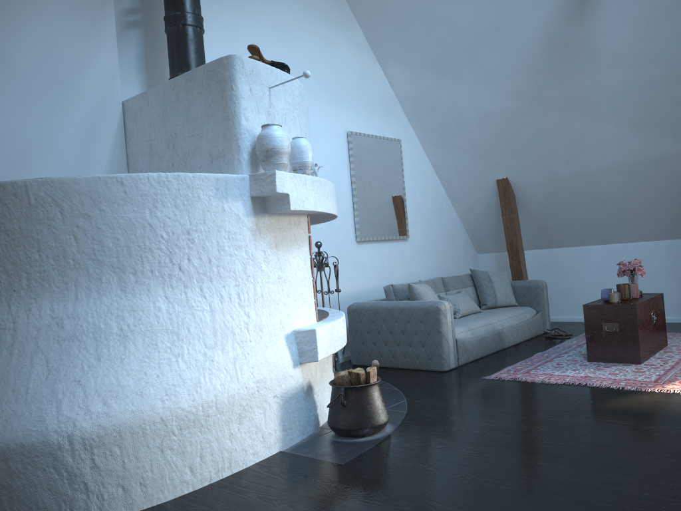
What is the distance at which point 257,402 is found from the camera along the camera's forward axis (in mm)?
3241

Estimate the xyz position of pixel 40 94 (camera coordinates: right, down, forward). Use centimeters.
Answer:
(-191, -103, 376)

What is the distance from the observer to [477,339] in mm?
5581

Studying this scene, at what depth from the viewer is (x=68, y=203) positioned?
295cm

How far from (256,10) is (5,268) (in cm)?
355

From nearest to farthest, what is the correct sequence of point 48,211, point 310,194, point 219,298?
point 48,211
point 219,298
point 310,194

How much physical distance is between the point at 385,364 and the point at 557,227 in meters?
3.26

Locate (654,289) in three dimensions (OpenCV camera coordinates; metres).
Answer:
(3.68, 0.39, 6.90)

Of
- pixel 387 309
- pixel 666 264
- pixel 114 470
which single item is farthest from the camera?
pixel 666 264

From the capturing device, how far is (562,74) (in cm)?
596

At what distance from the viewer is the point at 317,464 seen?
3095 millimetres

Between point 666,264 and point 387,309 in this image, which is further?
point 666,264

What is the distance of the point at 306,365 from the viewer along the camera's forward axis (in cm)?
370

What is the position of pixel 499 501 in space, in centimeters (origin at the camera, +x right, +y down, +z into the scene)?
(67, 103, 246)

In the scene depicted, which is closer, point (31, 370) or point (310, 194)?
point (31, 370)

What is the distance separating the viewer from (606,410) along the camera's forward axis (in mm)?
3616

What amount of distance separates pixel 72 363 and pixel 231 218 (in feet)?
3.64

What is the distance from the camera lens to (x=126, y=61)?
4.43 metres

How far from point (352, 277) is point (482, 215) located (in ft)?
8.06

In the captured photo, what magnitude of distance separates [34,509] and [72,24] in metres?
3.03

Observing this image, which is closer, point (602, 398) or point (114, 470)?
point (114, 470)

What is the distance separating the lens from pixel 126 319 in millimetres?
2928

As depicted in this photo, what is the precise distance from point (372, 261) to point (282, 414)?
3.31 metres
